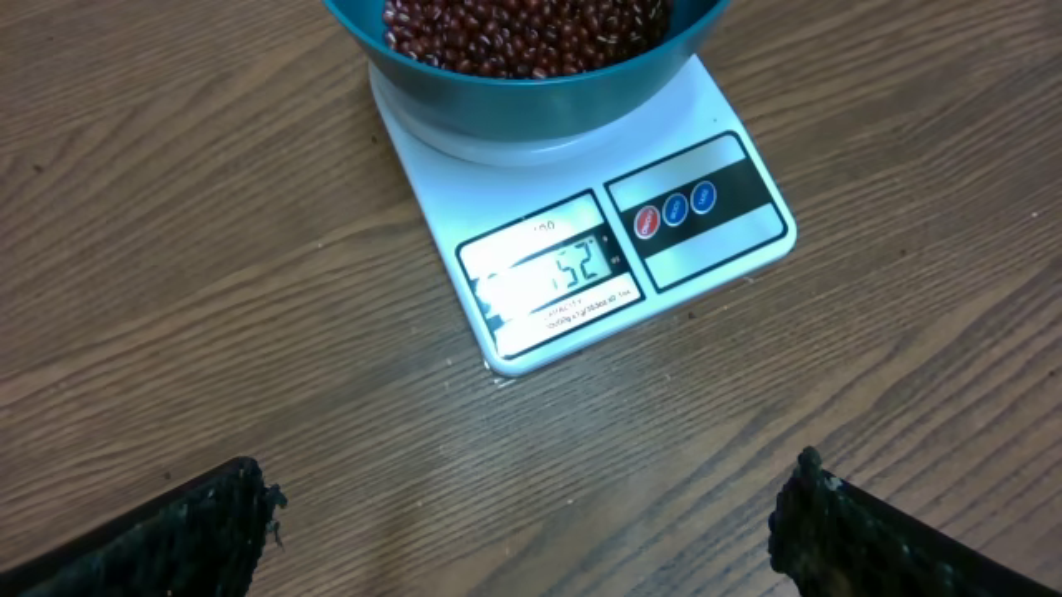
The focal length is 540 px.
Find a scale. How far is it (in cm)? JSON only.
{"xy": [594, 224], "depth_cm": 24.0}
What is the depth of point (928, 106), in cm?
27.6
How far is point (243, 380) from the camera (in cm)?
24.3
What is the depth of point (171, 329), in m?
0.251
